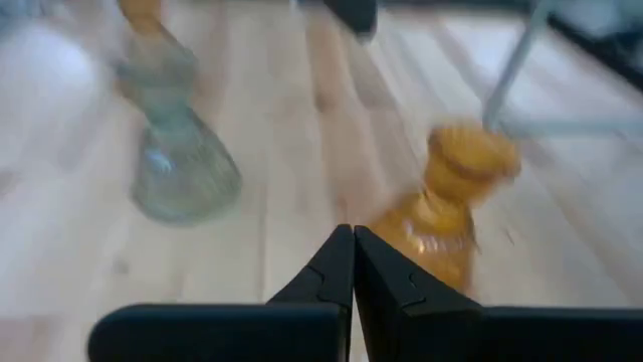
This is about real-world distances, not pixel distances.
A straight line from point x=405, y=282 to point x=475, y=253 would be 15.9 cm long.
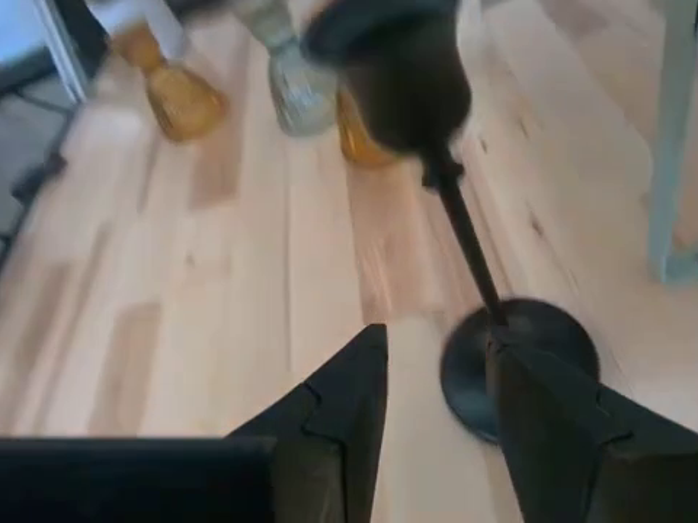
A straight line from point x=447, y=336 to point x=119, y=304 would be 23.4 cm long.
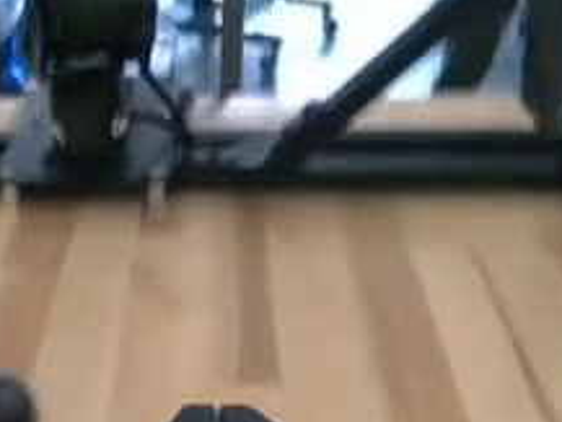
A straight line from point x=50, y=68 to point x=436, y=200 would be 30.0 cm long.
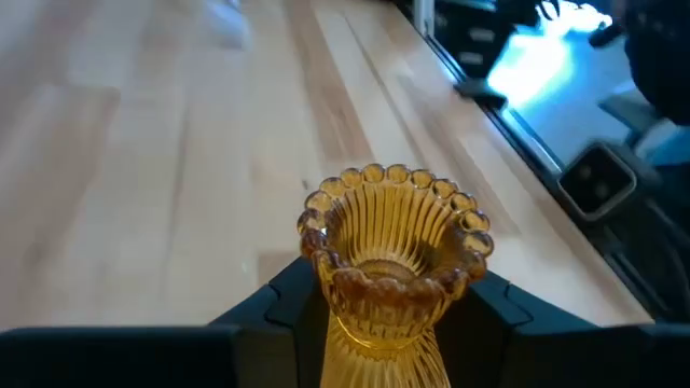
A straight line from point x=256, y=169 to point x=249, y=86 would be 10.6 cm long.
